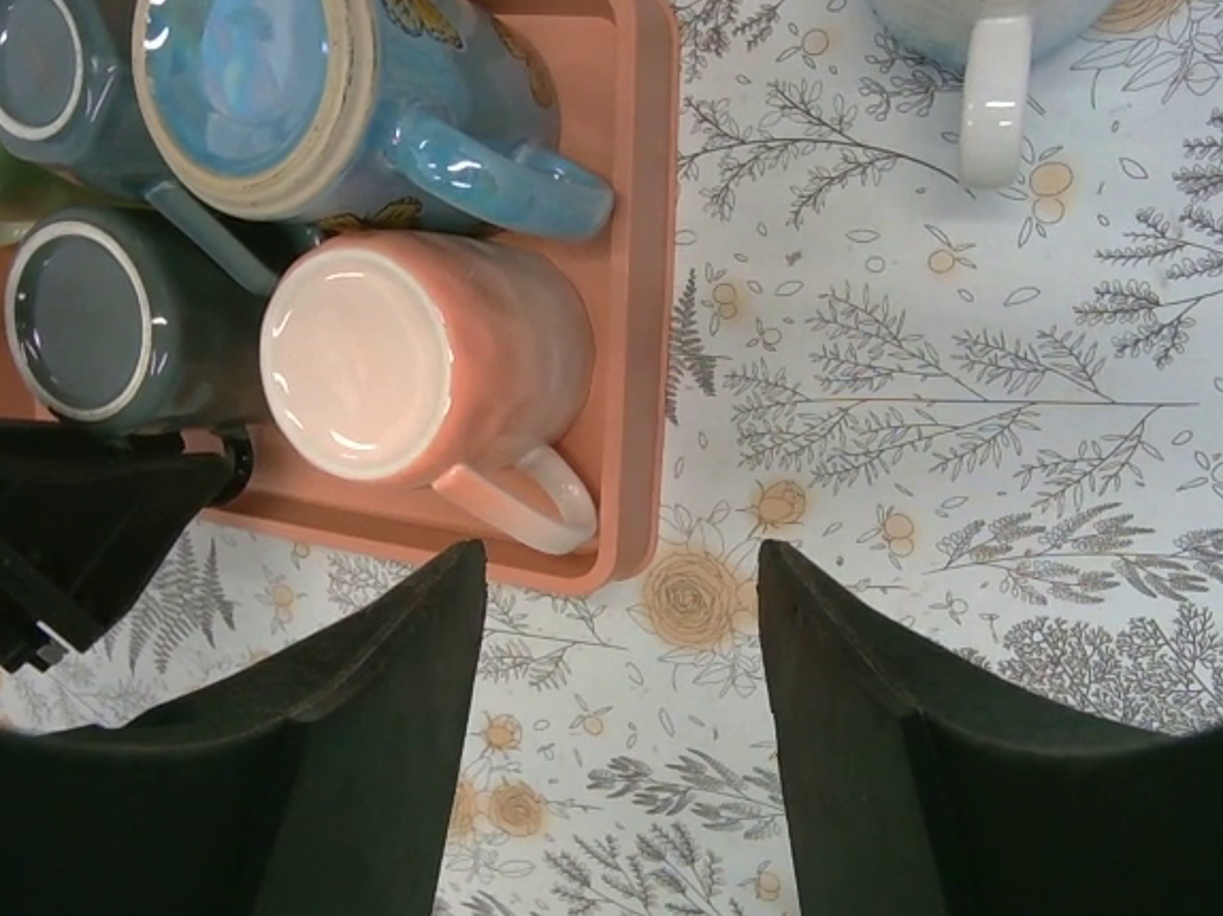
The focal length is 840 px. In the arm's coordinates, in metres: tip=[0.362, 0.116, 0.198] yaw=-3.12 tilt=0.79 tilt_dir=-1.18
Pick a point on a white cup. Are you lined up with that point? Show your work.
White cup: pixel (983, 3)
Spot straight below the gripper: (792, 435)
Offset right in the picture ≈ 0.058 m
Offset up in the picture ≈ 0.120 m
Picture right, in the arm's axes = (cos(yaw), sin(yaw)) = (cos(-3.12), sin(-3.12)) = (-1.000, -0.022)
Picture up, in the arm's axes = (-sin(yaw), cos(yaw)) = (0.022, -1.000)
Move = offset right × picture right + offset up × picture up = 0.058 × (-1.000, -0.022) + 0.120 × (0.022, -1.000) = (-0.055, -0.121) m
New position = tip + move = (0.362, 0.116) + (-0.055, -0.121) = (0.307, -0.005) m
Length of the move = √((-0.055)² + (-0.121)²) = 0.133 m
Lined up (within 0.02 m)? 0.133 ≥ 0.02, so no
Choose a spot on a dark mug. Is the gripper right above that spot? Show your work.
Dark mug: pixel (131, 335)
Spot straight below the gripper: (792, 435)
Offset right in the picture ≈ -0.211 m
Offset up in the picture ≈ 0.038 m
Picture right, in the arm's axes = (cos(yaw), sin(yaw)) = (cos(-3.12), sin(-3.12)) = (-1.000, -0.022)
Picture up, in the arm's axes = (-sin(yaw), cos(yaw)) = (0.022, -1.000)
Move = offset right × picture right + offset up × picture up = -0.211 × (-1.000, -0.022) + 0.038 × (0.022, -1.000) = (0.212, -0.033) m
New position = tip + move = (0.362, 0.116) + (0.212, -0.033) = (0.574, 0.083) m
Length of the move = √(0.212² + (-0.033)²) = 0.215 m
Lined up (within 0.02 m)? 0.215 ≥ 0.02, so no
